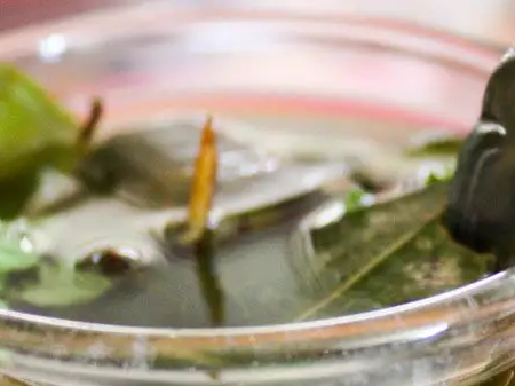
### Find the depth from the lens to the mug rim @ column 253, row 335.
18.9cm, roughly.

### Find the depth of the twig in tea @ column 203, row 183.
24.1cm, roughly.

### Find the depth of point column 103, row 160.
25.5cm, roughly.

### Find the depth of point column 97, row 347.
18.9cm, roughly.

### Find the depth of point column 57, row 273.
22.7cm, roughly.

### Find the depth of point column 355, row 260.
22.2cm, roughly.

